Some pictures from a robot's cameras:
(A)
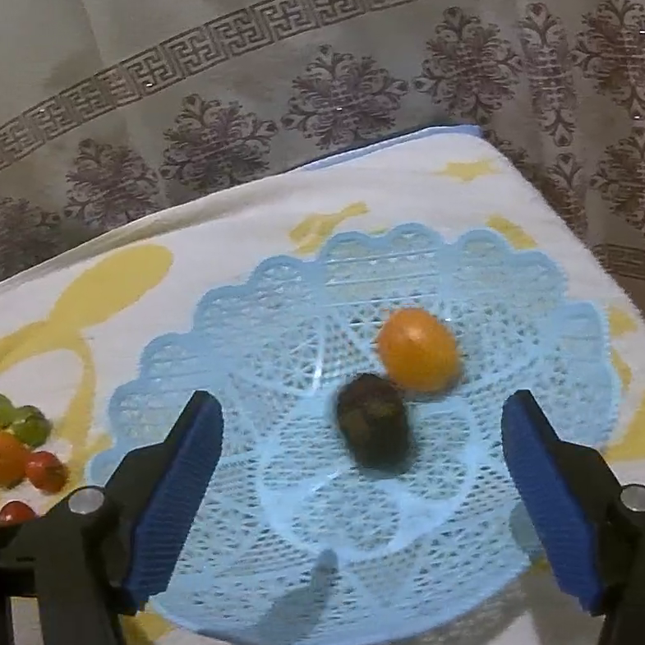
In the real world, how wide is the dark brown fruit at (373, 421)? 3.0 cm.
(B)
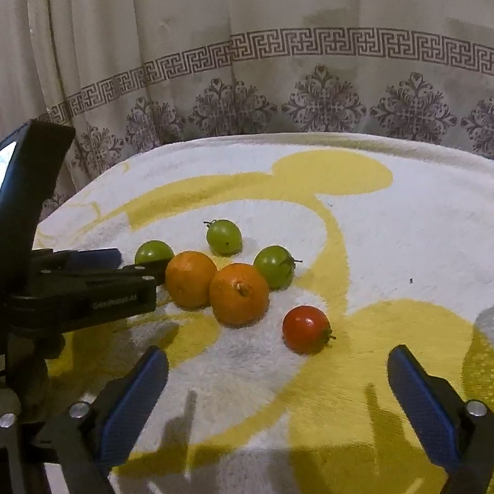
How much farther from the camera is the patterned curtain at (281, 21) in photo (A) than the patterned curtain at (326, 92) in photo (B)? 8.0 cm.
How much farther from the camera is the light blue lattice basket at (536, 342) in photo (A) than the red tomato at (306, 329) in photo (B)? 4.9 cm.
